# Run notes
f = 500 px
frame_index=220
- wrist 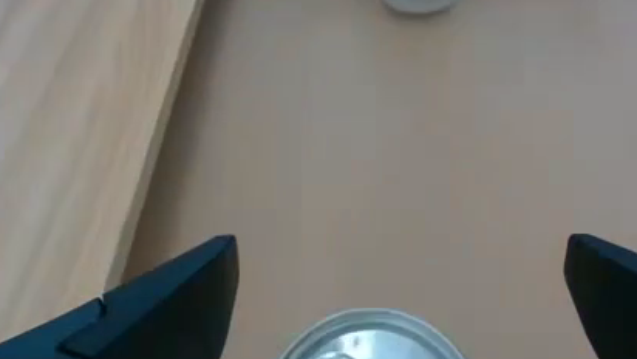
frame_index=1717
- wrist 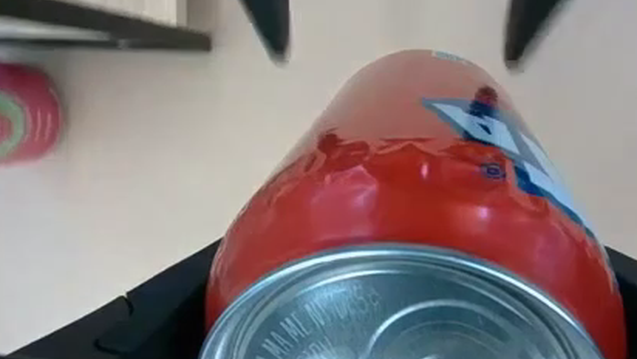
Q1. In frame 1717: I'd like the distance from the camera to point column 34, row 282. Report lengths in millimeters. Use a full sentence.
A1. The camera is separated from point column 34, row 282 by 370 mm.

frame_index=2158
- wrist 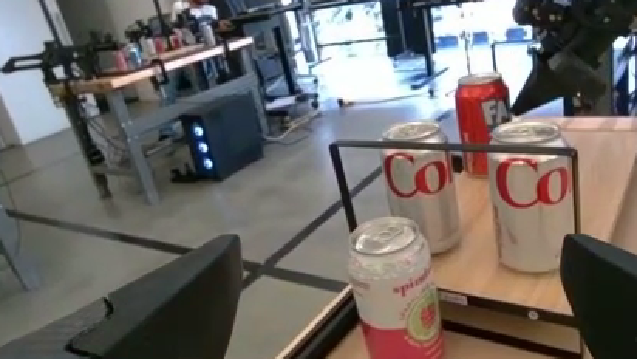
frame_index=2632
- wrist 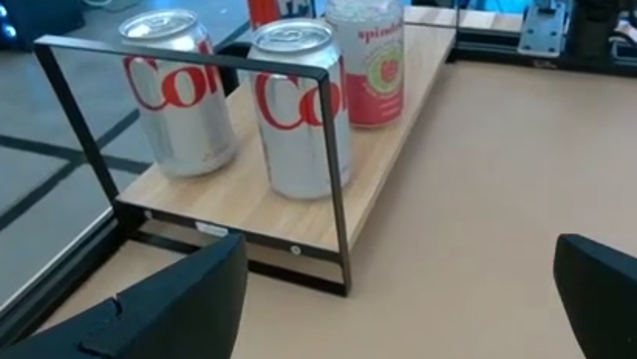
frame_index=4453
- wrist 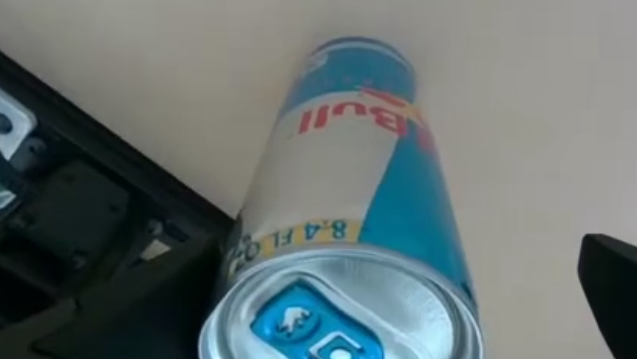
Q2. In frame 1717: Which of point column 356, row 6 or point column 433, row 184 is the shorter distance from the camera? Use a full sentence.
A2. In the comparison between point column 356, row 6 and point column 433, row 184, the closer to the camera is point column 433, row 184.

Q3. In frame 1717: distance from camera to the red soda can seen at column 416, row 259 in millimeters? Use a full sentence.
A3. The red soda can seen at column 416, row 259 appears at a camera distance of 61 mm.

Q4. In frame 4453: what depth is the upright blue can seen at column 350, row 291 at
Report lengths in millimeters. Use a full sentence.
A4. The upright blue can seen at column 350, row 291 lies at roughly 99 mm from the camera.

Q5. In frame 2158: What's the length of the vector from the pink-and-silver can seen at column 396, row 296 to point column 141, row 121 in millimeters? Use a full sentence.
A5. The distance of the pink-and-silver can seen at column 396, row 296 from point column 141, row 121 is about 2780 mm.

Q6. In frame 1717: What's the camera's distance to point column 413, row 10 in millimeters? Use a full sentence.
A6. From the lens, point column 413, row 10 is about 295 mm away.

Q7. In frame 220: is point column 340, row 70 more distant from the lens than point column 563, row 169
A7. Yes.

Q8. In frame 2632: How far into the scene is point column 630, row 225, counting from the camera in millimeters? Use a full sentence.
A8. From where the picture was taken, point column 630, row 225 is about 397 mm away.

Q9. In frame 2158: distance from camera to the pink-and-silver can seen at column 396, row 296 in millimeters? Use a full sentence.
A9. The pink-and-silver can seen at column 396, row 296 appears at a camera distance of 365 mm.

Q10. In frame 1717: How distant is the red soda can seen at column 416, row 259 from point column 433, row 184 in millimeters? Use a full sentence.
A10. Measured in 3D, the distance from point column 433, row 184 to the red soda can seen at column 416, row 259 is 10 mm.

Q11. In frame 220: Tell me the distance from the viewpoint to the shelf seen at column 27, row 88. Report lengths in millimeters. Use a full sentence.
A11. Seen from the camera, the shelf seen at column 27, row 88 lies at a depth of 330 mm.

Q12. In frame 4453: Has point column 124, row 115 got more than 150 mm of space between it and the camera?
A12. Yes.

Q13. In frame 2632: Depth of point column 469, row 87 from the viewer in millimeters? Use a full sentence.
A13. Seen from the camera, point column 469, row 87 lies at a depth of 590 mm.

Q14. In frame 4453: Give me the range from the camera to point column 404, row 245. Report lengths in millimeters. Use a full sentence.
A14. Measured from the camera, point column 404, row 245 is 97 mm away.

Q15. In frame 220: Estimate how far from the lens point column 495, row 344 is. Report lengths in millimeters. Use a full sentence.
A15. Relative to the camera, point column 495, row 344 sits at a depth of 249 mm.

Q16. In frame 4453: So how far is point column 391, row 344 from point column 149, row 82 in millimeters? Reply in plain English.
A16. Straight-line distance, point column 391, row 344 to point column 149, row 82: 195 mm.

